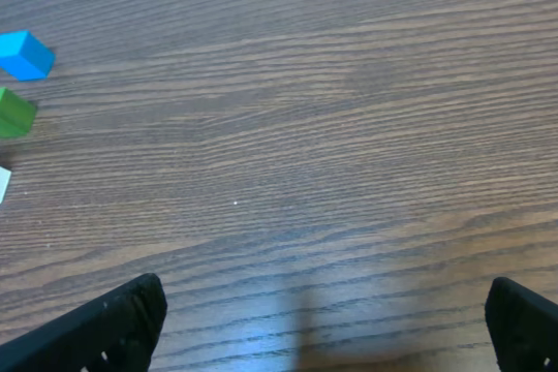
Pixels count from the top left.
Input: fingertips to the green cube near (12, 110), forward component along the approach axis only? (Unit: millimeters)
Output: 174 millimeters
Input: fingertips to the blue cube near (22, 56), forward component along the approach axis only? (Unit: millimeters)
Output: 214 millimeters
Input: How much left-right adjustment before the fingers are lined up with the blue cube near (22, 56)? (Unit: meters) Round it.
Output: 0.25 meters left
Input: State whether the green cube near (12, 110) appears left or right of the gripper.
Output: left
